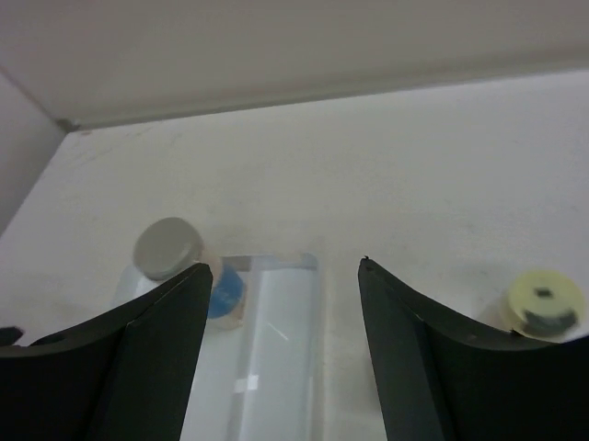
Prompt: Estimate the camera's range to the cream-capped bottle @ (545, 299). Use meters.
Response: 0.249

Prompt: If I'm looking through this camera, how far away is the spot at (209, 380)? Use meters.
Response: 0.390

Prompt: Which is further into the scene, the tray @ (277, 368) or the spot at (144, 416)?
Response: tray @ (277, 368)

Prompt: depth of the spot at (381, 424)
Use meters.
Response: 0.328

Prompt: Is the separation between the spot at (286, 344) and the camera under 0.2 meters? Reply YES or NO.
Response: NO.

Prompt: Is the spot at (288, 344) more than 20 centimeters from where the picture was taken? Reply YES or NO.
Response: YES.

